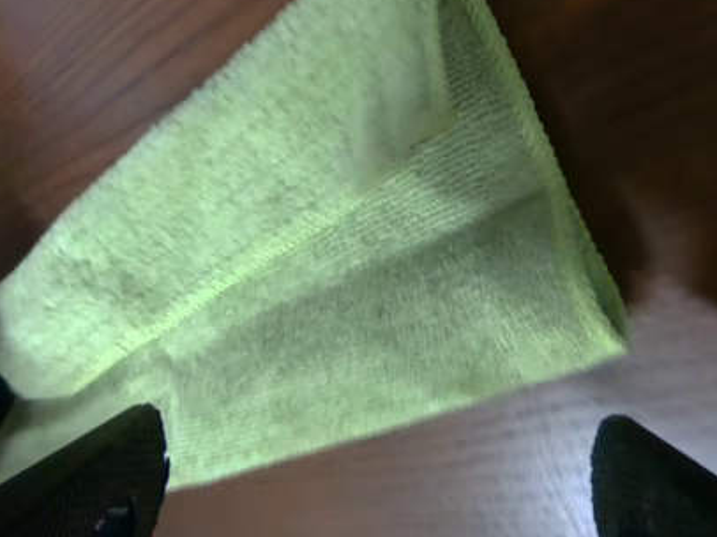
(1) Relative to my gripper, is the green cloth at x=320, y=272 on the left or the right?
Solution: left
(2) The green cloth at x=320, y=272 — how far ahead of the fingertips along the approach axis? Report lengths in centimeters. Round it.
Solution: 8
